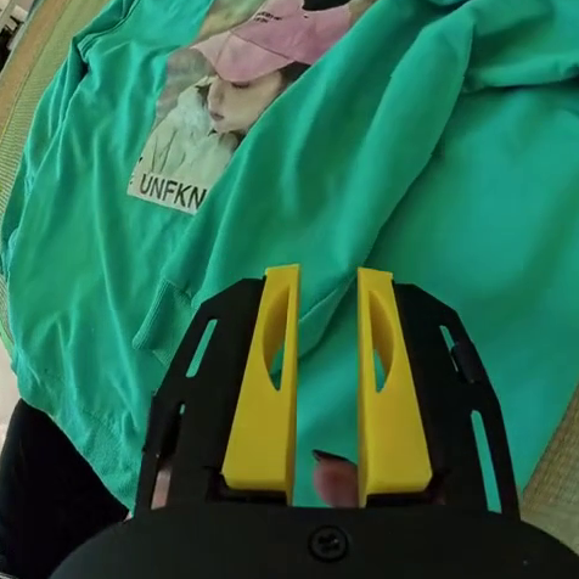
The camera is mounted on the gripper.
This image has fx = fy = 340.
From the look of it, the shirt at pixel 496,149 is seventeen centimetres from the camera.
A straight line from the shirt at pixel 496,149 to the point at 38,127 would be fifty-five centimetres long.
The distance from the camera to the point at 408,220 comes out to nineteen centimetres.
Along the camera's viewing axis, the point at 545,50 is fifteen centimetres out.
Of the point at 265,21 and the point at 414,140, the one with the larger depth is the point at 265,21.
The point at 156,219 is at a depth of twenty-eight centimetres.
